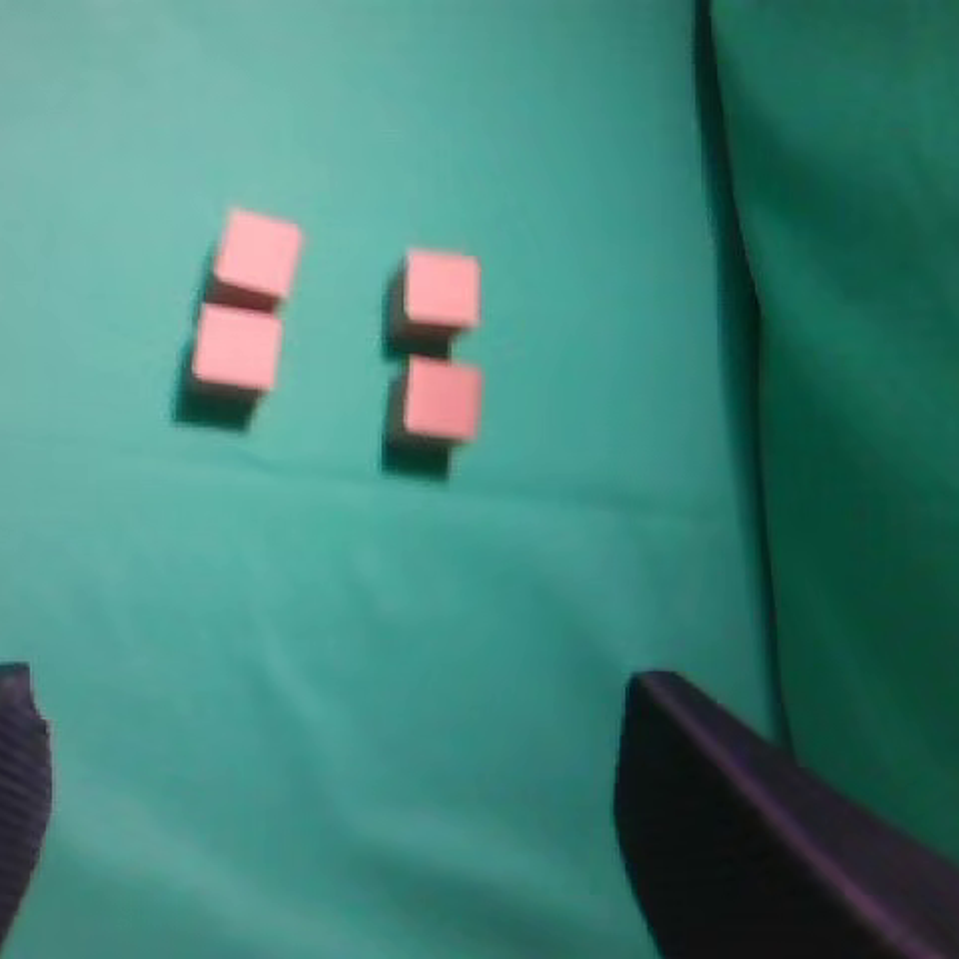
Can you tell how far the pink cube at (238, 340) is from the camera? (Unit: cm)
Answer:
36.5 centimetres.
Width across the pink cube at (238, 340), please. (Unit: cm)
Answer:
3.0 centimetres.
